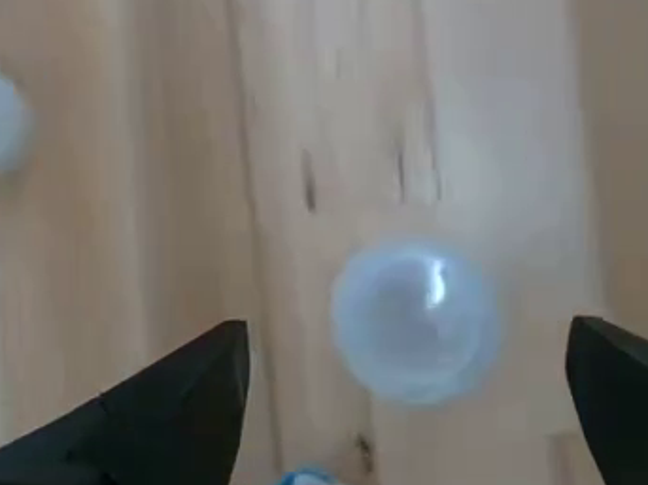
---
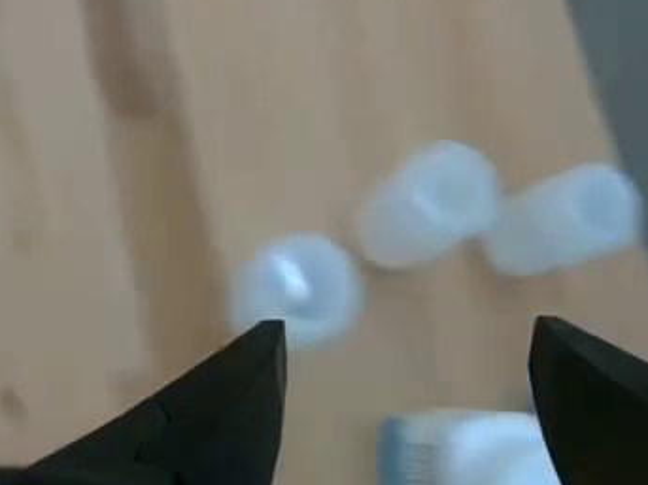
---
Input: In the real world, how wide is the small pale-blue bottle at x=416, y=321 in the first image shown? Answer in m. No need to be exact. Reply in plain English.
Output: It's about 0.05 metres across.
